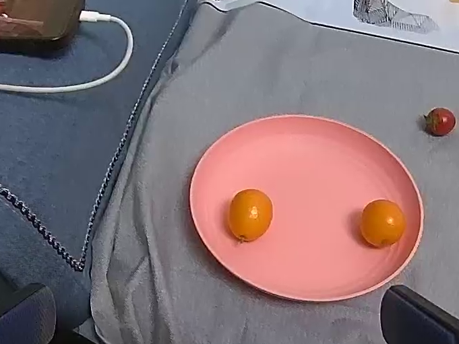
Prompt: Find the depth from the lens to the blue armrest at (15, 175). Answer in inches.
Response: Around 12 inches

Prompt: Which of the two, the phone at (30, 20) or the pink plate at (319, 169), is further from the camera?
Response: The pink plate

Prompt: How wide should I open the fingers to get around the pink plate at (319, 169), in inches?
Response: Around 8 inches

